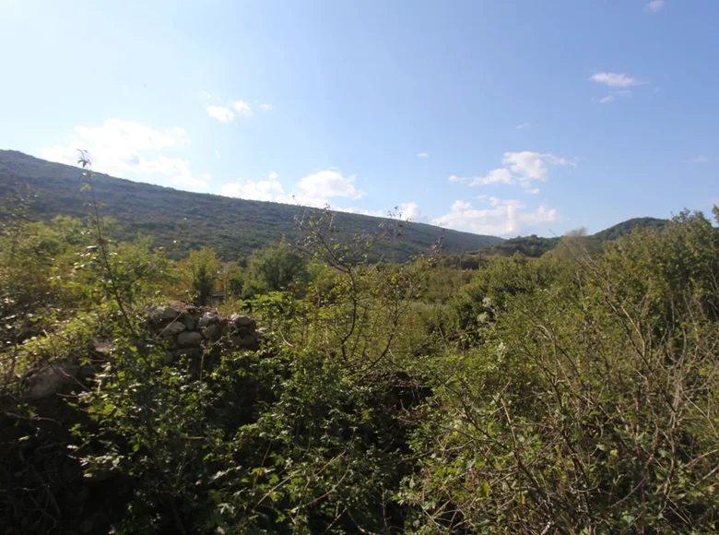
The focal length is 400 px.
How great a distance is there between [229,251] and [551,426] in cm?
3824

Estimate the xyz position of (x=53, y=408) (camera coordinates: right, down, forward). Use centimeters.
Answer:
(-256, 118, 334)

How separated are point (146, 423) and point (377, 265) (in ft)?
12.2

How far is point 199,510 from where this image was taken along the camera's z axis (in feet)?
9.47

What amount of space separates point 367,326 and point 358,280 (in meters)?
0.63

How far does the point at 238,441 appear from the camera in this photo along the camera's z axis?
2879 mm

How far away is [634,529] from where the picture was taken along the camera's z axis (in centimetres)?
207

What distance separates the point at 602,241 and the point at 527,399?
37.6 feet

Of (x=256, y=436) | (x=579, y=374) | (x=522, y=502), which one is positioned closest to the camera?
(x=522, y=502)

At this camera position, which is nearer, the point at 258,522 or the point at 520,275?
the point at 258,522

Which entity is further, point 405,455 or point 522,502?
point 405,455

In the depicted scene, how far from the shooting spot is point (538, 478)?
7.50ft

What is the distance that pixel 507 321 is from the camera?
473 centimetres

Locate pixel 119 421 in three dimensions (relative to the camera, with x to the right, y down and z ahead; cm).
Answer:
(-155, 99, 257)

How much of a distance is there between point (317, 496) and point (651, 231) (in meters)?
10.6

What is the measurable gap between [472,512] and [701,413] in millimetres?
1501

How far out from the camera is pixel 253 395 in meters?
4.23

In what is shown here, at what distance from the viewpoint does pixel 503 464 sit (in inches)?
87.5

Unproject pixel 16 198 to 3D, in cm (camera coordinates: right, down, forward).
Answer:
(-318, -64, 369)

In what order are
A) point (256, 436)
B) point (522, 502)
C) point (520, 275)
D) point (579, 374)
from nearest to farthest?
point (522, 502)
point (579, 374)
point (256, 436)
point (520, 275)

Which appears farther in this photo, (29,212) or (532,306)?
(532,306)

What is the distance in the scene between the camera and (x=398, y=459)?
349 centimetres

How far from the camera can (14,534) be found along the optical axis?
9.07 feet
